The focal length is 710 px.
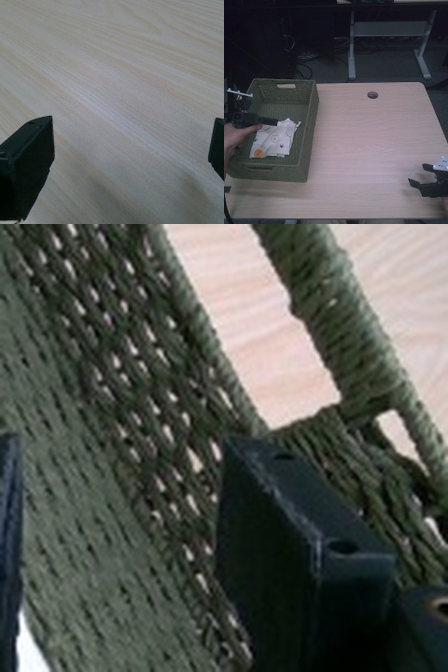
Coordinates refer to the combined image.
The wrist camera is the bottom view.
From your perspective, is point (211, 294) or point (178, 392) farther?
point (211, 294)

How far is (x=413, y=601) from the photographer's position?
3.03 inches

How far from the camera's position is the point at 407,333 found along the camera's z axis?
463 millimetres

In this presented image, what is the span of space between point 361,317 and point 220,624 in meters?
0.126

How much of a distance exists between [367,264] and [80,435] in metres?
0.265

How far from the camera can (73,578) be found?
0.777 feet

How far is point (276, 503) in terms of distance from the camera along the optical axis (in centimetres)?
8.8

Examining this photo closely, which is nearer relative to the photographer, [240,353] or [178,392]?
[178,392]

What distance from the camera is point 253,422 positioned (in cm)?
21.9

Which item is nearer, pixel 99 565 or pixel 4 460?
pixel 4 460

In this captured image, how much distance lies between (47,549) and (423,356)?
30.4 cm

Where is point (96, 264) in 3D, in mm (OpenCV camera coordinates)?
(-43, -62, 237)

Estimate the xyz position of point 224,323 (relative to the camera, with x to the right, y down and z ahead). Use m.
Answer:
(-0.002, -0.059, 0.345)

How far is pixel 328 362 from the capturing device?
0.197m

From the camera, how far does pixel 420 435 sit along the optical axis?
0.621 ft

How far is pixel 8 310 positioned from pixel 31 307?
0.010 m

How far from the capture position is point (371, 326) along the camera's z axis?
0.188m
